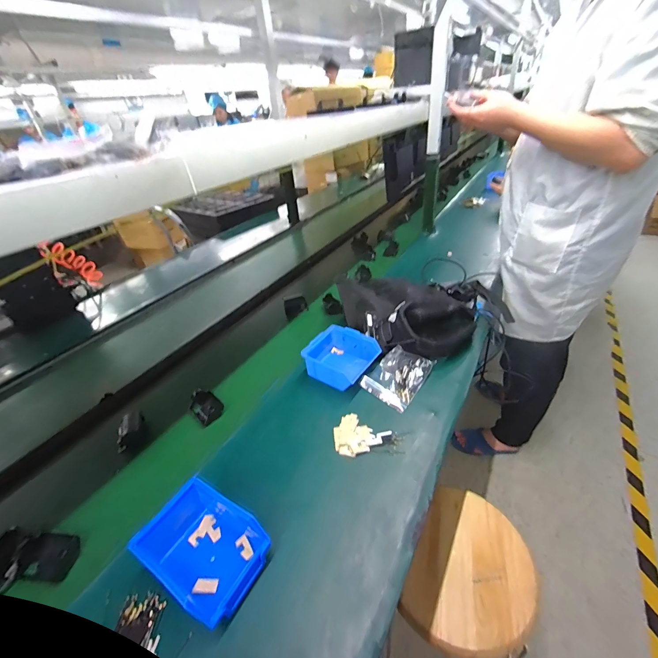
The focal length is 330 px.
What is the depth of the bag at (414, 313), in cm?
84.5
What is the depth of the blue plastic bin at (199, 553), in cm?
43.4
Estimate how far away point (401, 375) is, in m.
0.711
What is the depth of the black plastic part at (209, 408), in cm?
68.1
